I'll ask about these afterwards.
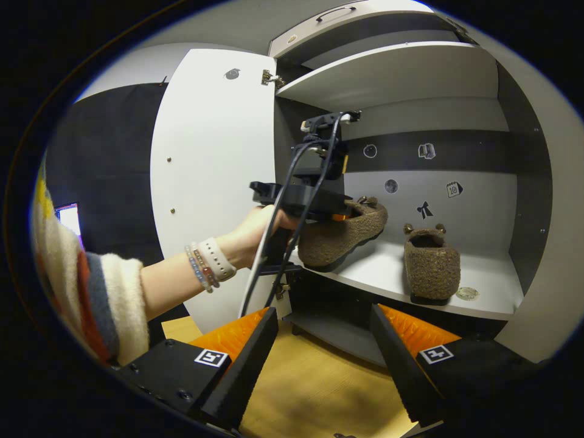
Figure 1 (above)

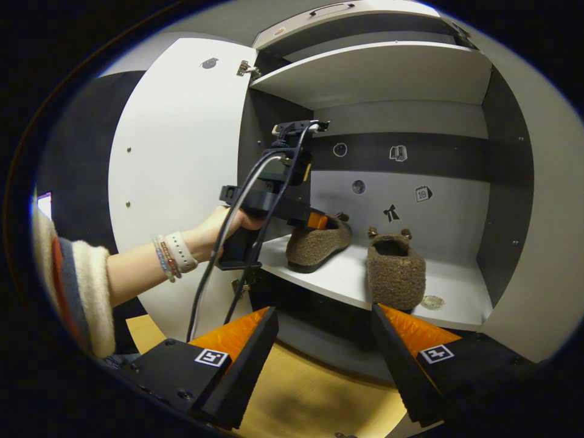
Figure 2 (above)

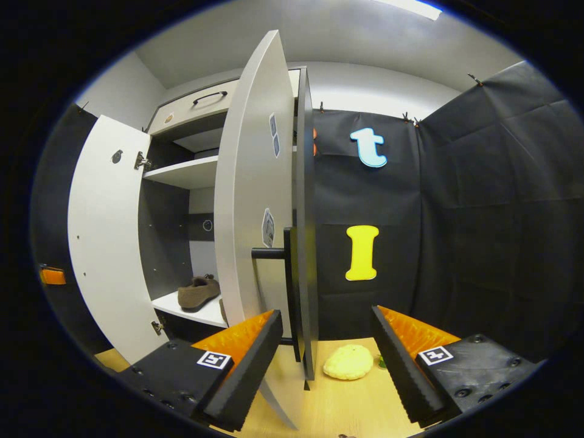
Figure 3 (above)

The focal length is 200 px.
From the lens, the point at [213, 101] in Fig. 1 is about 0.307 m away.
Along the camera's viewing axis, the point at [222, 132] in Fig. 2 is 0.344 m out.
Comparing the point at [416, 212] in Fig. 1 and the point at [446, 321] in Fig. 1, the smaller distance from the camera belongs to the point at [446, 321] in Fig. 1.
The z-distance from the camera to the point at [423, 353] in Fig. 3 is 0.052 m.
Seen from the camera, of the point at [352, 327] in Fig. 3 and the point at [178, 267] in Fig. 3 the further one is the point at [352, 327] in Fig. 3.
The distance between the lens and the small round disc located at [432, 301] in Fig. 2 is 0.197 m.
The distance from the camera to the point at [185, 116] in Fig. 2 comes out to 0.275 m.
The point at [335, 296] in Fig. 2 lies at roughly 0.260 m from the camera.
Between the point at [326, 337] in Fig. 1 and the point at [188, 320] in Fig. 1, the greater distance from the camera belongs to the point at [188, 320] in Fig. 1.
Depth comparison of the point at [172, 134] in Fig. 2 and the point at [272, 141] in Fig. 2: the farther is the point at [272, 141] in Fig. 2.
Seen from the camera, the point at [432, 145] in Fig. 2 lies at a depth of 0.342 m.
